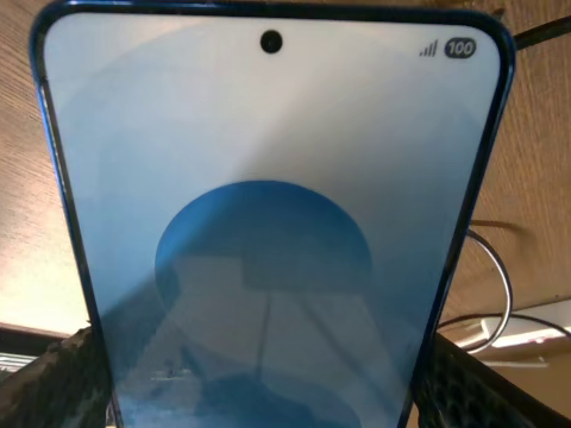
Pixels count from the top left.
How much farther into the scene does point <60, 331> lie than point <66, 250>?
5.2 inches.
Given point <39, 252> and point <256, 377>, return the one closer to the camera.
Point <256, 377>.
Is the separation between point <183, 263> and the camera under 4 inches? (yes/no)
Yes.
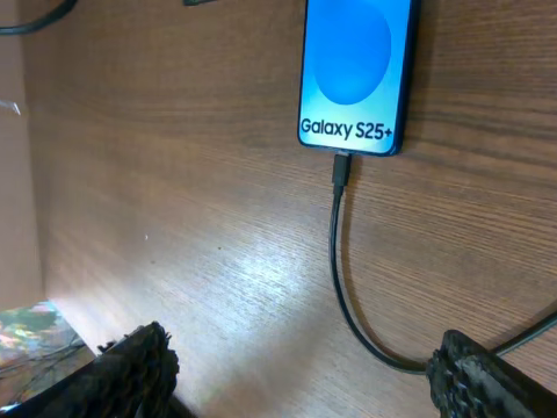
How much farther into the scene does point <262, 168> lie than point <357, 330>?
1.9 inches.
Given point <319, 143> and point <7, 37>, return the one closer to the camera.
Point <319, 143>.
Is the separation between point <255, 174> and the camera under 30 inches? (yes/no)
Yes.
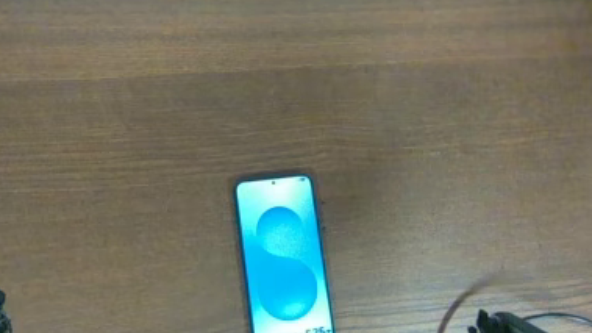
Given point <436, 44> and point <216, 233>, return the one closer to the camera.
Point <216, 233>.
Is the separation between point <130, 166> and the camera under 30 inches? (yes/no)
Yes.
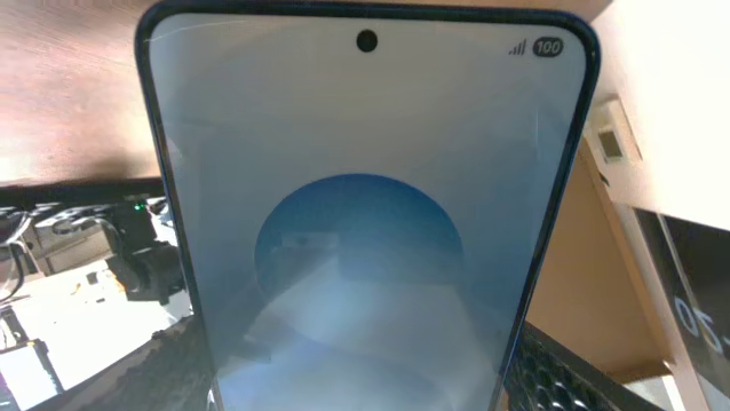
Given point <682, 95> and point <261, 306>, return the one closer to the camera.
Point <261, 306>.
Is the separation between point <217, 85> and the camera under 1 inch? (yes/no)
No.
